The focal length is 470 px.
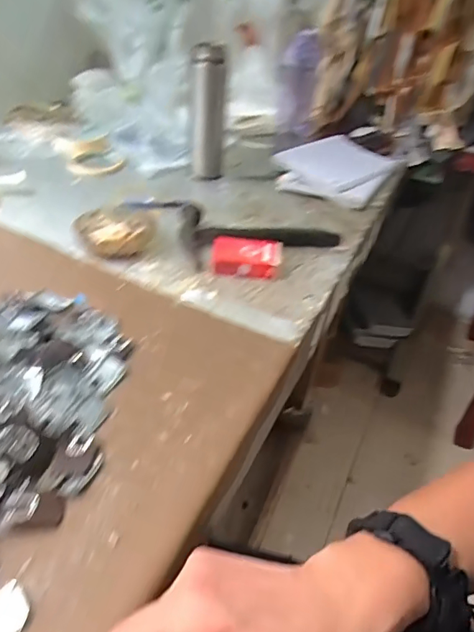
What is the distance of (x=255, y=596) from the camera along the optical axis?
0.23 metres

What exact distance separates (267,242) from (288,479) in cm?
75.1

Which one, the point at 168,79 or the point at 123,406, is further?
the point at 168,79

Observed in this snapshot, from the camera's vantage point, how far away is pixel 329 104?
1.16 meters

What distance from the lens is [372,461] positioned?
1.25 metres

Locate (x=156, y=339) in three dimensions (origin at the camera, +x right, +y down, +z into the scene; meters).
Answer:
(-0.086, 0.025, 0.501)

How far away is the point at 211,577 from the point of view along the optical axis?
0.24 metres

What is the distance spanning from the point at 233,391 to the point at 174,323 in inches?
4.45

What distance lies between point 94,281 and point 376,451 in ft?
3.21

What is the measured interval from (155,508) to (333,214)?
1.871 ft

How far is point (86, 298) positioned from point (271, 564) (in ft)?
1.21

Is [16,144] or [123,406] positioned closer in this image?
[123,406]

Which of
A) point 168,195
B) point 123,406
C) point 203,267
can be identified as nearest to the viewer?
point 123,406

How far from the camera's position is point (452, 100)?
0.92 m

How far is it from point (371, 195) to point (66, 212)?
0.52m

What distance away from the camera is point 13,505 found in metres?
0.34

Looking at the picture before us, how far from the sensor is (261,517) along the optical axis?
3.630ft

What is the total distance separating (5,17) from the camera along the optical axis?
0.93m

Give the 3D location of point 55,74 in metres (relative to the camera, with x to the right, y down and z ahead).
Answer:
(-0.402, -0.534, 1.039)

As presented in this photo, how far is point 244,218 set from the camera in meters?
0.74

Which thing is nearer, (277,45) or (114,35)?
(114,35)

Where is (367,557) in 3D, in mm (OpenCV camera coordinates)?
(77, 141, 274)

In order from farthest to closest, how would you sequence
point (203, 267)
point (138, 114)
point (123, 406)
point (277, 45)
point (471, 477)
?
point (277, 45) → point (138, 114) → point (203, 267) → point (123, 406) → point (471, 477)
